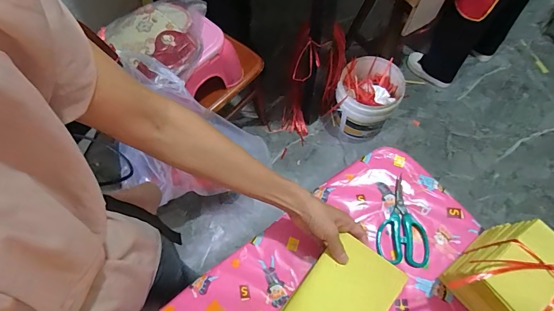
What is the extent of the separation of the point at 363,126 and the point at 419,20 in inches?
17.58

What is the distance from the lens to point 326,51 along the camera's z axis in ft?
4.102

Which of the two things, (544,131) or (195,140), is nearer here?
(195,140)

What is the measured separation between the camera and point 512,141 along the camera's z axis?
140.3 cm

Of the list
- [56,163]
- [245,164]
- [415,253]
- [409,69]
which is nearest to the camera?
[56,163]

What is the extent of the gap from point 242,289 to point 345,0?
54.13 inches

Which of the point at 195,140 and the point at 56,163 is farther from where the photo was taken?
the point at 195,140

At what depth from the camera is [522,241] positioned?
1.420ft

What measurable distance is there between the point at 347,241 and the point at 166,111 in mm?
322

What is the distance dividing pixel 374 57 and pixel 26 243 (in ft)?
4.177

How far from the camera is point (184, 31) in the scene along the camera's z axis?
3.083 ft

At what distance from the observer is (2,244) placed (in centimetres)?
20.1

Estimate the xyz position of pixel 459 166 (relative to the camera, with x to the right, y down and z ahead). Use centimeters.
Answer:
(75.2, 4.7, 139.1)

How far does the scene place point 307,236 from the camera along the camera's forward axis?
1.818ft

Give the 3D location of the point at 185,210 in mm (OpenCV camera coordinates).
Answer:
(-366, 223, 1350)

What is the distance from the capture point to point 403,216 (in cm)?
56.9

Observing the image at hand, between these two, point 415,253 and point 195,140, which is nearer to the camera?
point 195,140

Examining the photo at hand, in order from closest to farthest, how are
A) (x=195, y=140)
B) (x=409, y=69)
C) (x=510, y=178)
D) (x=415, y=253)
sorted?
1. (x=195, y=140)
2. (x=415, y=253)
3. (x=510, y=178)
4. (x=409, y=69)

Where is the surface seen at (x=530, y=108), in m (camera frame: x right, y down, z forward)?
(1.105, -0.205, 1.466)

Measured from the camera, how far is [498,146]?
55.12 inches

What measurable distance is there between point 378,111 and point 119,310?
1.045 m

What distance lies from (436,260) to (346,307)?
0.177 m

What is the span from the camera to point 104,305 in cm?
38.6
